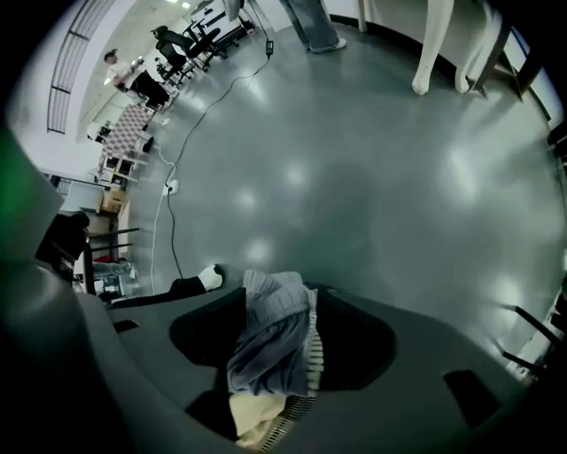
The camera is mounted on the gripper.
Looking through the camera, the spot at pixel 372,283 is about 14 inches away.
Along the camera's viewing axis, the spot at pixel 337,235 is 16 inches out.
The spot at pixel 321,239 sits 17 inches from the camera.
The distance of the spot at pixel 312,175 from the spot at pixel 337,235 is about 9 inches.
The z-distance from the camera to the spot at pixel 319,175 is 18 inches.
